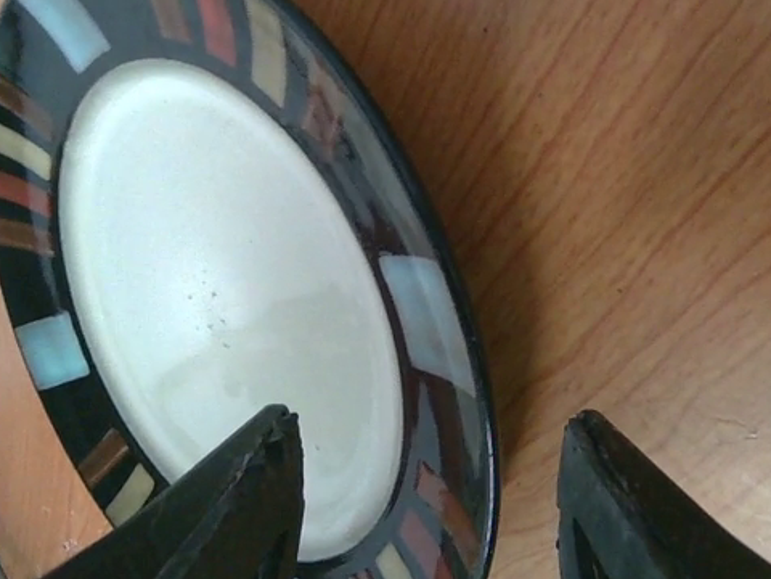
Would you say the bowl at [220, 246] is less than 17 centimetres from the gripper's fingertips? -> yes
